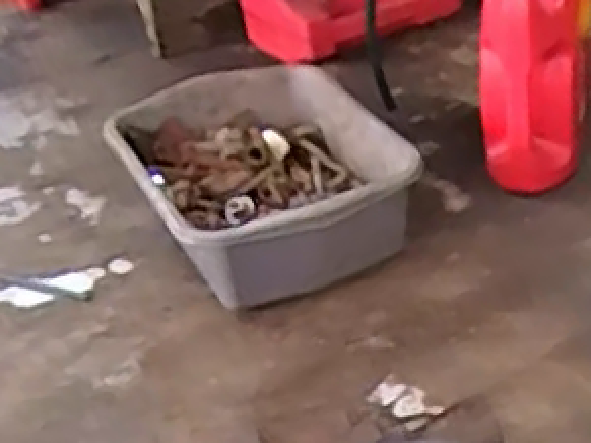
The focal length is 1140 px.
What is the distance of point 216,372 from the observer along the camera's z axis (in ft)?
3.558

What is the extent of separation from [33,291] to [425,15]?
0.611 m

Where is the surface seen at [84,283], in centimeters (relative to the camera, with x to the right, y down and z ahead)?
(-20.3, 6.2, 119.9)

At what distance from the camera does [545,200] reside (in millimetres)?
1246

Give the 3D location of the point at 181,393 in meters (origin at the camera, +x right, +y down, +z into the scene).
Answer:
(-0.099, 0.155, 1.074)

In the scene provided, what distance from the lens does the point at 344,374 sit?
1064mm

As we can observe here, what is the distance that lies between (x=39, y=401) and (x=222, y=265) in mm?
195

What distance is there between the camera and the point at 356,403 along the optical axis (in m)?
1.039

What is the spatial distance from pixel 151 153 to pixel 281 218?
0.230 meters

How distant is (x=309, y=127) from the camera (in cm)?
129.6

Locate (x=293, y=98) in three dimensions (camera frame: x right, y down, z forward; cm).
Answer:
(0.0, -13.4, 127.6)

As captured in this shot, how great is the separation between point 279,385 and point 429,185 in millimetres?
336

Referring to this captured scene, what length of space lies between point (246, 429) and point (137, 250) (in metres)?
0.288

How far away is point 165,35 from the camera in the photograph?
5.166 ft

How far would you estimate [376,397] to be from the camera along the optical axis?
40.89 inches

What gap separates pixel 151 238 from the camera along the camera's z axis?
4.130 feet

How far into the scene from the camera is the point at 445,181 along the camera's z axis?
50.89 inches
